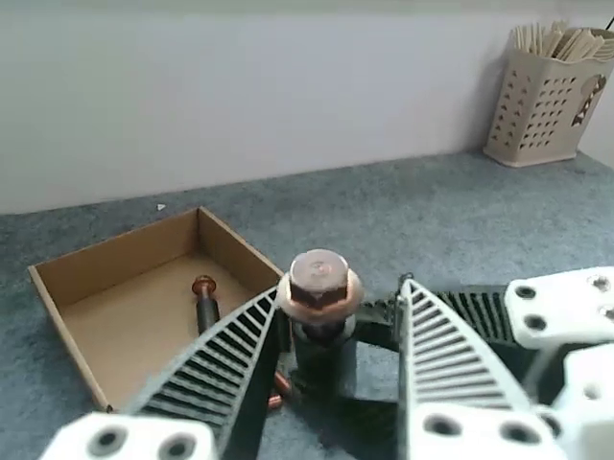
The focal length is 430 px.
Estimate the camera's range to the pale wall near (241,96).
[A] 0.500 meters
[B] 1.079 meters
A
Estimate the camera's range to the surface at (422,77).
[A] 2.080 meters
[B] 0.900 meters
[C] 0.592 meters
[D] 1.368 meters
C
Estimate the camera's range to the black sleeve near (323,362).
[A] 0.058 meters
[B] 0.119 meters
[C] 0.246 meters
B
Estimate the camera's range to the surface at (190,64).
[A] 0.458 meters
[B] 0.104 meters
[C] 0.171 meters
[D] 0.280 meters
A
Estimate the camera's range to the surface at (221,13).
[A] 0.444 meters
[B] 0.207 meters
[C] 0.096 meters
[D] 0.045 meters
A
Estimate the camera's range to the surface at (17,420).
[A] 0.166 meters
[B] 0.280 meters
B
